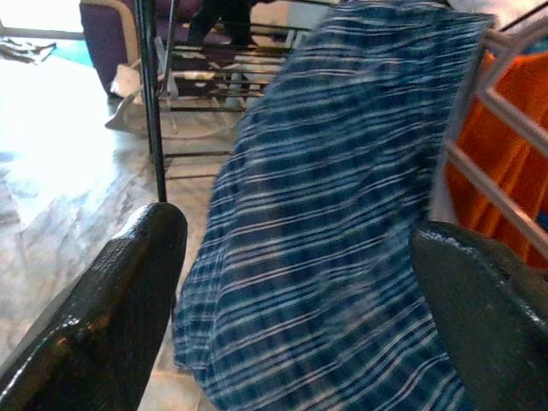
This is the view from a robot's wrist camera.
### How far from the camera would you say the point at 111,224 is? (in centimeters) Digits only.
104.3

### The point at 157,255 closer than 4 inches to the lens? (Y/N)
Y

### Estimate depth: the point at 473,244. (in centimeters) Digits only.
7.7

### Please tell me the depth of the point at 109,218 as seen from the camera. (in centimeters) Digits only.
105.8

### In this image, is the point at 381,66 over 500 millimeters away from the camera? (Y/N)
N

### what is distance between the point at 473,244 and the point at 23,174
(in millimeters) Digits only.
1401

